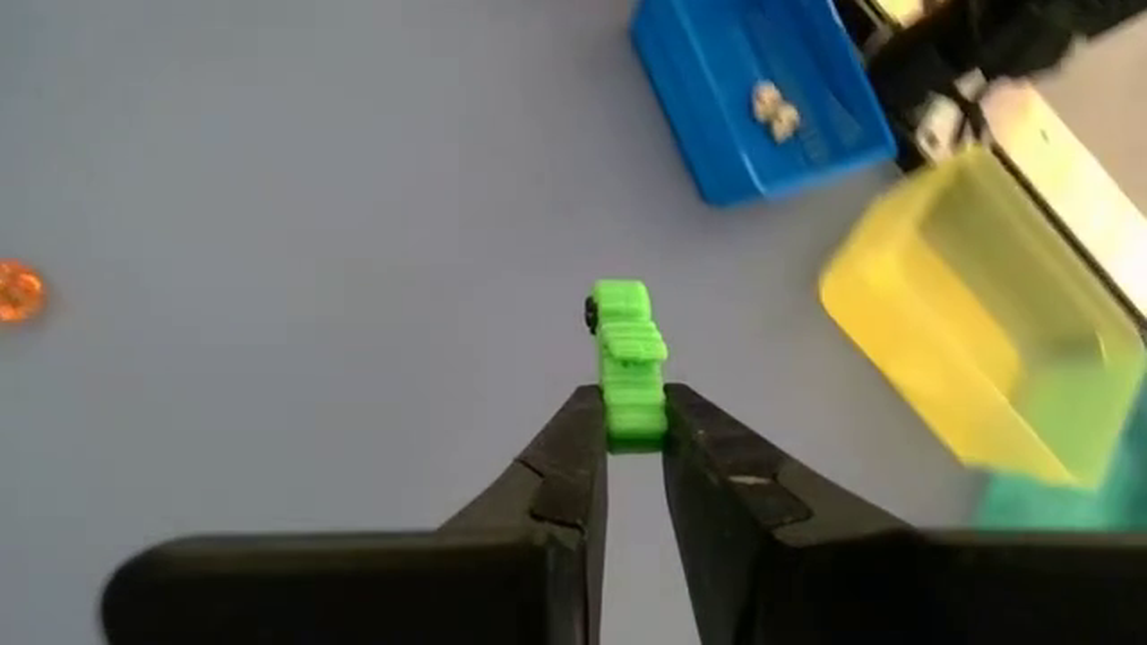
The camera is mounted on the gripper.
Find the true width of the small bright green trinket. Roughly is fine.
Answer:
12mm
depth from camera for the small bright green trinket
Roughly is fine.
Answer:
About 100mm.
